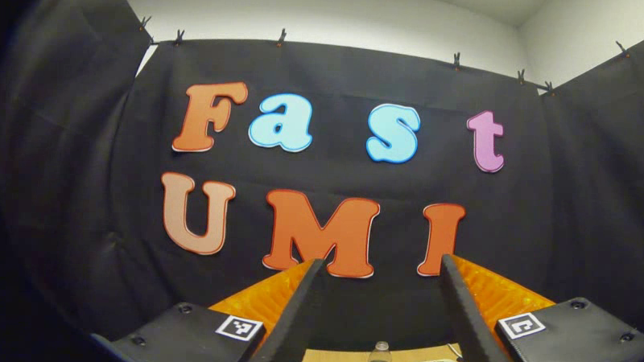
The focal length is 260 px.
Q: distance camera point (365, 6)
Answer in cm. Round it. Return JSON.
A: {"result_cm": 135}
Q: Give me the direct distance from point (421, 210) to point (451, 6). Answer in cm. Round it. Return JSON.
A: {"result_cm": 195}
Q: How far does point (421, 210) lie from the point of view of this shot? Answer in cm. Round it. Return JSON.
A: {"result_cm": 71}
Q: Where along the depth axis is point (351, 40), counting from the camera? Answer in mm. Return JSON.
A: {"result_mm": 1301}
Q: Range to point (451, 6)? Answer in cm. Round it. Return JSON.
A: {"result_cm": 139}
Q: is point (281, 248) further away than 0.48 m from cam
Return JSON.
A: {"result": true}
